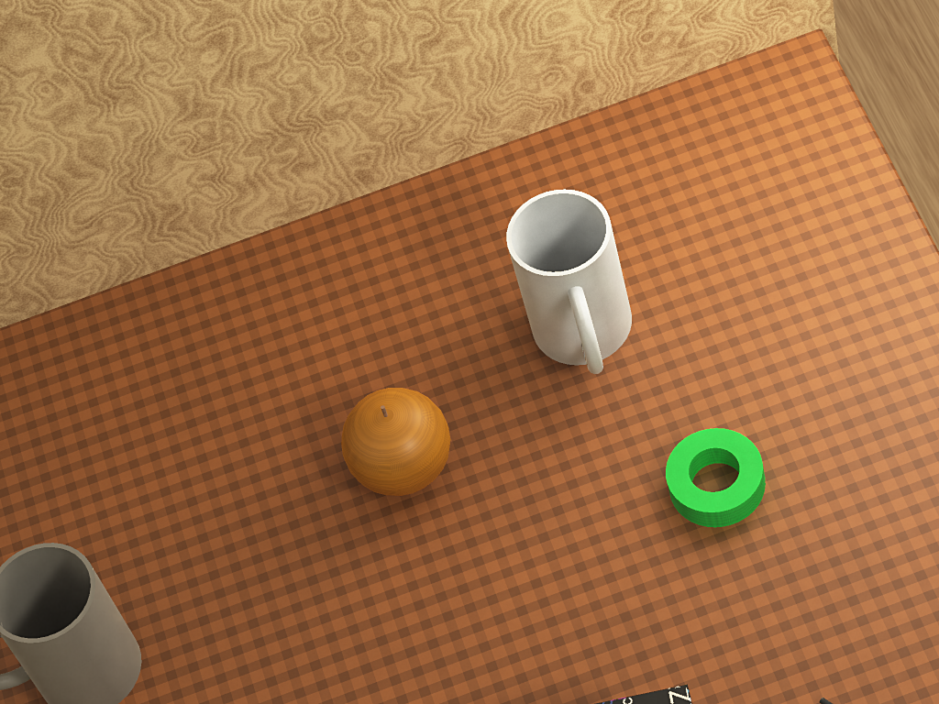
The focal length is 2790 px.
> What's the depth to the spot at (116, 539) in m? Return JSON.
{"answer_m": 1.8}
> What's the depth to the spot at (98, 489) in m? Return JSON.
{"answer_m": 1.8}
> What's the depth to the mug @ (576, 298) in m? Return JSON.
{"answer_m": 1.7}
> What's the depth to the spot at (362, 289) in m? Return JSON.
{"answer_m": 1.9}
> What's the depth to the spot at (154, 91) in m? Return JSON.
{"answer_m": 1.8}
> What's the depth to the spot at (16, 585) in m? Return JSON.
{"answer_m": 1.7}
